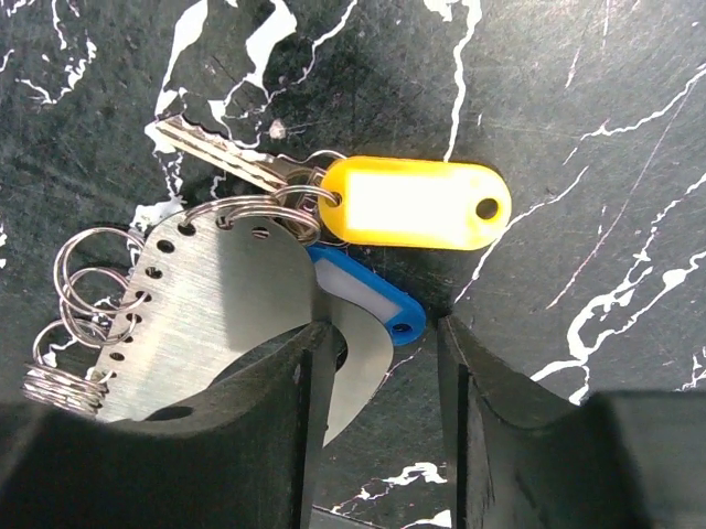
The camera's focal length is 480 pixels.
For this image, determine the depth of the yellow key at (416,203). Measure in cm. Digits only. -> 11.8
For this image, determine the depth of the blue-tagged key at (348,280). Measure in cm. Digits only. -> 13.7
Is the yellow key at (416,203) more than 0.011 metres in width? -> Yes.
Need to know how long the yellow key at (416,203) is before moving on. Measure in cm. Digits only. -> 4.3
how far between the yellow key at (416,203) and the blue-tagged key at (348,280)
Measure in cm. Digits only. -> 3.3
